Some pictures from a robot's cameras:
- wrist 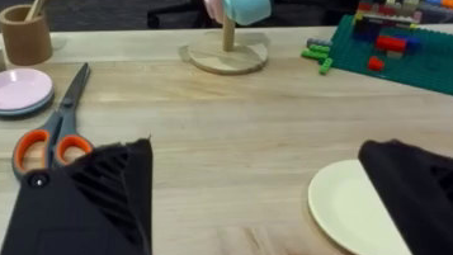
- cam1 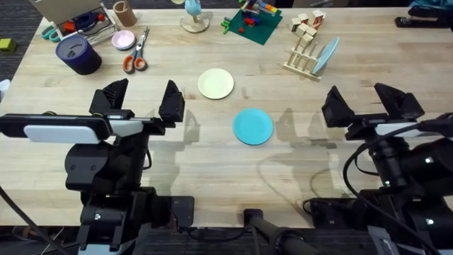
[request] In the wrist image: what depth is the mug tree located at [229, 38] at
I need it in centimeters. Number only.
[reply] 58.5
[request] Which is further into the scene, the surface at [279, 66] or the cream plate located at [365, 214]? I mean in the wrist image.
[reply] surface at [279, 66]
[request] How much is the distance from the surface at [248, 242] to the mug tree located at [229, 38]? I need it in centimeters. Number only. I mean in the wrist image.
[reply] 29.5
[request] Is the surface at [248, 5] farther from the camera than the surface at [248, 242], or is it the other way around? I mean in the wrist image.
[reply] surface at [248, 5]
